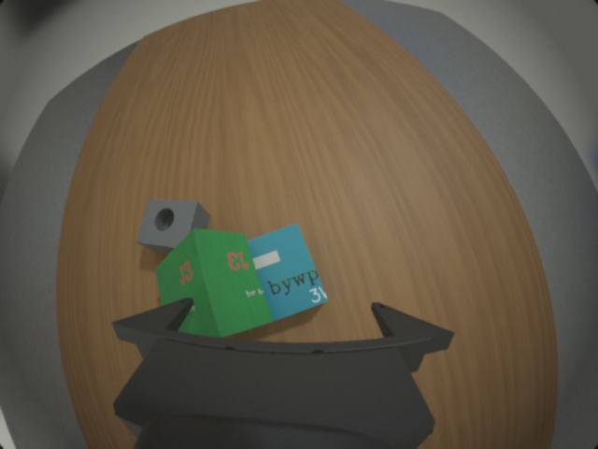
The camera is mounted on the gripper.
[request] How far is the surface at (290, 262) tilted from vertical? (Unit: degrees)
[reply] 90
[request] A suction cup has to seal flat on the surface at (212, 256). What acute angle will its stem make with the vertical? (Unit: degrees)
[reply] 56
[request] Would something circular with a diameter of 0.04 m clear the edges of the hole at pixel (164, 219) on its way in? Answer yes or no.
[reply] No
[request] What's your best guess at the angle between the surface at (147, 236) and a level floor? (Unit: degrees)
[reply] 0
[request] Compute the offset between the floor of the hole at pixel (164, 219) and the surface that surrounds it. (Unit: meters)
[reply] 0.02
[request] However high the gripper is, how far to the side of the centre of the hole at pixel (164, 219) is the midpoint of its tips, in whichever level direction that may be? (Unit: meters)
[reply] 0.14
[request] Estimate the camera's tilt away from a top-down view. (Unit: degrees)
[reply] 21
